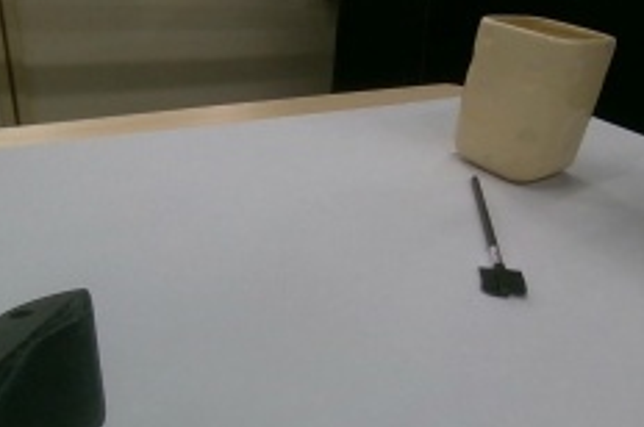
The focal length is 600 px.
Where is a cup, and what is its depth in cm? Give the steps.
Pixel: (539, 56)
Edges: (467, 82), (590, 116)
Span in the image = √((590 − 467)² + (116 − 82)²) = 128 px
True span ≈ 9.7 cm
Distance from the camera = focal length × true span ÷ span in the image = 600 × 9.7 ÷ 128 = 45.5 cm
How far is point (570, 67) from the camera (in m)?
0.420
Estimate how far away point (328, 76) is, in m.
1.952
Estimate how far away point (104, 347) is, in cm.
25.6
